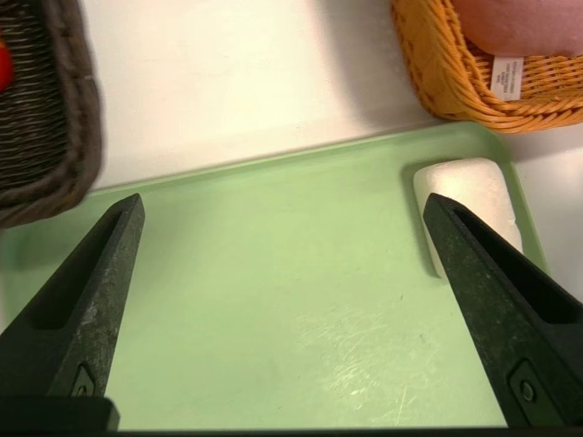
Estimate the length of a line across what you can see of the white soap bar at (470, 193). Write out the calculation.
True size ≈ 7.5 cm
Edges: (415, 174), (513, 208)
Size in the image = √((513 − 415)² + (208 − 174)²) = 104 px
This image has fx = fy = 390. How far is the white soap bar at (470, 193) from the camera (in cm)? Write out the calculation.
Distance from the camera = focal length × true size ÷ size in the image = 390 × 7.5 ÷ 104 = 28.1 cm
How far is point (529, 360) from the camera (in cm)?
7.5
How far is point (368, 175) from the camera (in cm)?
30.2
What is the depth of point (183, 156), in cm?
28.9
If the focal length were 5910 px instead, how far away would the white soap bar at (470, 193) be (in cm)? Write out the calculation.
Distance from the camera = focal length × true size ÷ size in the image = 5910 × 7.5 ÷ 104 = 426.2 cm
